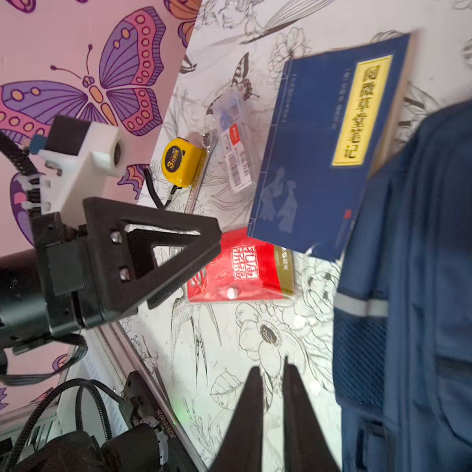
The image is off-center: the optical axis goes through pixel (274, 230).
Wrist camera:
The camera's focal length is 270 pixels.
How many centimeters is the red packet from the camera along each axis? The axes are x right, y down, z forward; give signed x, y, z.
-2.3, 4.5, 30.1
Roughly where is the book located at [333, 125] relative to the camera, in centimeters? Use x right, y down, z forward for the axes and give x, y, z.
5.9, -9.2, 24.9
